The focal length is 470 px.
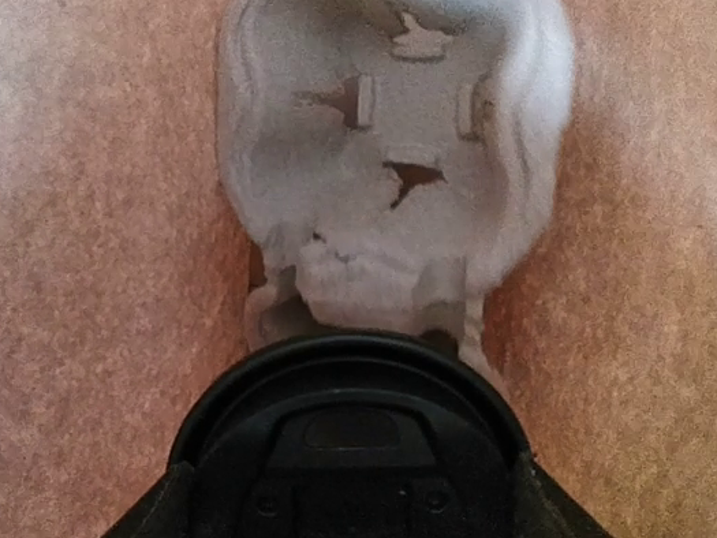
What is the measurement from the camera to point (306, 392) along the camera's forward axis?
0.08 m

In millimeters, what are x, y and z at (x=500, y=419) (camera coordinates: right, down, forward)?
(28, 29, 86)

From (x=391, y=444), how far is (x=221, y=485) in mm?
30

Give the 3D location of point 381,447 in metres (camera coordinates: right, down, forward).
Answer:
(0.004, 0.031, 0.078)

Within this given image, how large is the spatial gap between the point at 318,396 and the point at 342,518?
0.02 metres

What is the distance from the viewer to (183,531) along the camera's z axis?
0.07 m

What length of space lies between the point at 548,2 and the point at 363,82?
5.7cm

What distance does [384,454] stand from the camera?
7.8cm

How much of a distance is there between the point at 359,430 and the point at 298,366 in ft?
0.06

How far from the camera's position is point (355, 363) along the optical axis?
0.09 metres

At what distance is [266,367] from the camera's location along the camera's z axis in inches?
3.47

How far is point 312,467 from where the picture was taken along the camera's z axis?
0.08 metres

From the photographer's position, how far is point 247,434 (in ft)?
0.26

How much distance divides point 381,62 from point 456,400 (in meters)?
0.09

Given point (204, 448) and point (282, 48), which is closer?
point (204, 448)

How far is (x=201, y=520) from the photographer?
7.3cm

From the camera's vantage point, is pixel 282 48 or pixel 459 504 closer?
pixel 459 504

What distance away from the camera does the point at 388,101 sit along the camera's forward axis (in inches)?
4.98

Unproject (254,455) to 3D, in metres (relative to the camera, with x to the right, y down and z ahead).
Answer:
(-0.018, 0.033, 0.077)

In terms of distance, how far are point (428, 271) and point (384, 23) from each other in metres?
0.07
